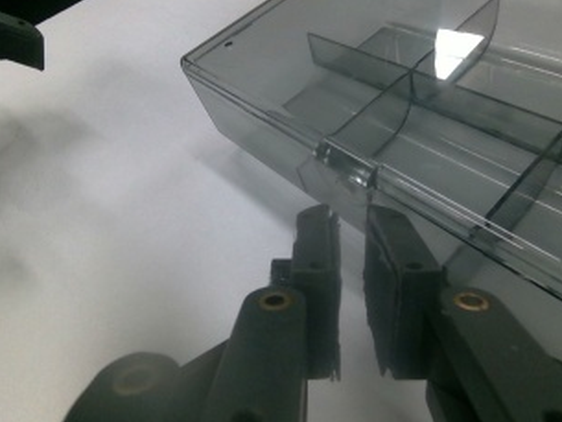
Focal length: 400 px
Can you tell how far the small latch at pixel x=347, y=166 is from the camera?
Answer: Approximately 8.9 cm.
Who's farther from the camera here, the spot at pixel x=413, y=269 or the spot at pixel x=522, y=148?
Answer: The spot at pixel x=522, y=148.
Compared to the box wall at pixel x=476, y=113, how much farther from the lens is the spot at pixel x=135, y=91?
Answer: Approximately 11.3 cm.
